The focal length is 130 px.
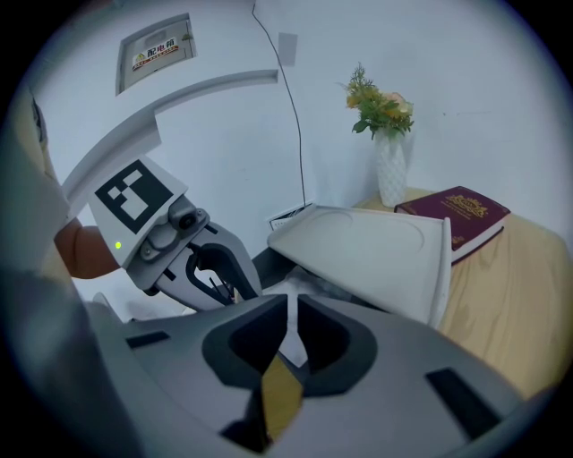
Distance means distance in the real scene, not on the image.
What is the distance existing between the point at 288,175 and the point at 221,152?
371mm

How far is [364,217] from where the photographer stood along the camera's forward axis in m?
0.20

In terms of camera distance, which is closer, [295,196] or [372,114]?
[372,114]

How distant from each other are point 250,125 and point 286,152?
23.5cm

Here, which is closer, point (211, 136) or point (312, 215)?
point (312, 215)

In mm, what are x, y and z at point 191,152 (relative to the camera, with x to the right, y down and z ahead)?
(-470, -362, 515)

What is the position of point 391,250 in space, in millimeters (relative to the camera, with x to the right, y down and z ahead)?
(114, 26, 128)

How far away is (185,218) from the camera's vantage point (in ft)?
0.35

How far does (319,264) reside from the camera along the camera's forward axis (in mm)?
159

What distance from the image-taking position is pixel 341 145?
21.33 inches

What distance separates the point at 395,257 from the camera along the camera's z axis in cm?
12.0

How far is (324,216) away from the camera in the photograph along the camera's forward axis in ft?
0.81

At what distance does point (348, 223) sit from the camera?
0.20m

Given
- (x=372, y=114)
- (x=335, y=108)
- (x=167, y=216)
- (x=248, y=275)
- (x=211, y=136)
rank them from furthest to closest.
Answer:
(x=211, y=136), (x=335, y=108), (x=372, y=114), (x=248, y=275), (x=167, y=216)

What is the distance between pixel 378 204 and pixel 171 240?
1.486 feet

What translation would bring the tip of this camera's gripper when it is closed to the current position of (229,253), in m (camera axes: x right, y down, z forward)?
(-0.061, -0.024, 0.038)

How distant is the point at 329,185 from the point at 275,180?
0.31 m

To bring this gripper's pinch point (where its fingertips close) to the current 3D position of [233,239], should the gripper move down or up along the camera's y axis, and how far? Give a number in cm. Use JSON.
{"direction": "up", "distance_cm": 3.9}

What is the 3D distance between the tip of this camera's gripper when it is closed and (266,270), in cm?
13.3

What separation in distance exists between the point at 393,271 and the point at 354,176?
1.873 feet

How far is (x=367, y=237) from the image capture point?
0.16 m

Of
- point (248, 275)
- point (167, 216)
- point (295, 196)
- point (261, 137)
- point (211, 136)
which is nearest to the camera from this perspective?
point (167, 216)

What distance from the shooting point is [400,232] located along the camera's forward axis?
0.464ft

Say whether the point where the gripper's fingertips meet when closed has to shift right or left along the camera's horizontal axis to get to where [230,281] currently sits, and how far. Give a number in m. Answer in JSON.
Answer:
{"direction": "left", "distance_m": 0.066}

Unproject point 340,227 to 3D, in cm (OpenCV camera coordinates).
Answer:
(8.0, 0.0, 20.1)
